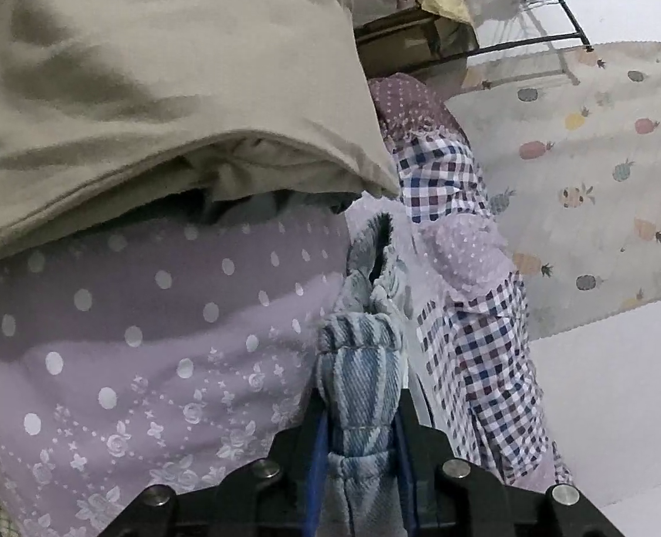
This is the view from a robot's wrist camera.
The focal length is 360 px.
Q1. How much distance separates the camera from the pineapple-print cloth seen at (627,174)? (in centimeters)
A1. The camera is 106.6 centimeters from the pineapple-print cloth seen at (627,174).

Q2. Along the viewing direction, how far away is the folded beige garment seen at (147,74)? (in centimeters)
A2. The depth is 10.0 centimeters.

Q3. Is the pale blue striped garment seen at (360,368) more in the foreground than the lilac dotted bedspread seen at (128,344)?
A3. Yes

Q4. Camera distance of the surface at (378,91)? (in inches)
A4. 32.7 inches, roughly.

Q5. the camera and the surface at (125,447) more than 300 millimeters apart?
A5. No

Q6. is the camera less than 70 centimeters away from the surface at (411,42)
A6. No

